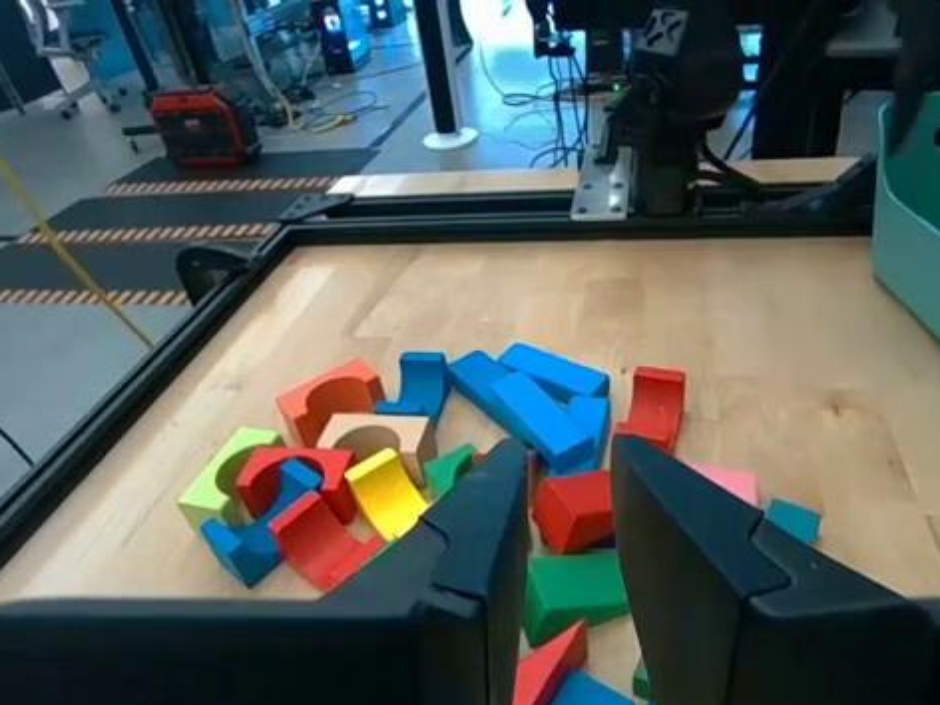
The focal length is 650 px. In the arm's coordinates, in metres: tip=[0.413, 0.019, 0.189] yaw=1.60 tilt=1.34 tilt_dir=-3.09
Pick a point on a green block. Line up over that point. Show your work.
Green block: pixel (576, 594)
Spot straight below the gripper: below the picture
Error right in the picture ≈ 0.001 m
Error up in the picture ≈ 0.104 m
Picture right, in the arm's axes = (cos(yaw), sin(yaw)) = (cos(1.60), sin(1.60)) = (-0.029, 1.000)
Picture up, in the arm's axes = (-sin(yaw), cos(yaw)) = (-1.000, -0.029)
Move = error right × picture right + error up × picture up = 0.001 × (-0.029, 1.000) + 0.104 × (-1.000, -0.029) = (-0.104, -0.002) m
Goal = tip + move = (0.413, 0.019) + (-0.104, -0.002) = (0.309, 0.017) m
Length of the move = √((-0.104)² + (-0.002)²) = 0.104 m
Lined up to begin with (within 0.02 m)? 0.104 ≥ 0.02, so no
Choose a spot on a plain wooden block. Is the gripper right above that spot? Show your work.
Plain wooden block: pixel (365, 435)
Spot straight below the gripper: below the picture
Error right in the picture ≈ -0.112 m
Error up in the picture ≈ 0.212 m
Picture right, in the arm's axes = (cos(yaw), sin(yaw)) = (cos(1.60), sin(1.60)) = (-0.029, 1.000)
Picture up, in the arm's axes = (-sin(yaw), cos(yaw)) = (-1.000, -0.029)
Move = error right × picture right + error up × picture up = -0.112 × (-0.029, 1.000) + 0.212 × (-1.000, -0.029) = (-0.209, -0.118) m
Goal = tip + move = (0.413, 0.019) + (-0.209, -0.118) = (0.204, -0.099) m
Length of the move = √((-0.209)² + (-0.118)²) = 0.240 m
Lined up (within 0.02 m)? 0.240 ≥ 0.02, so no
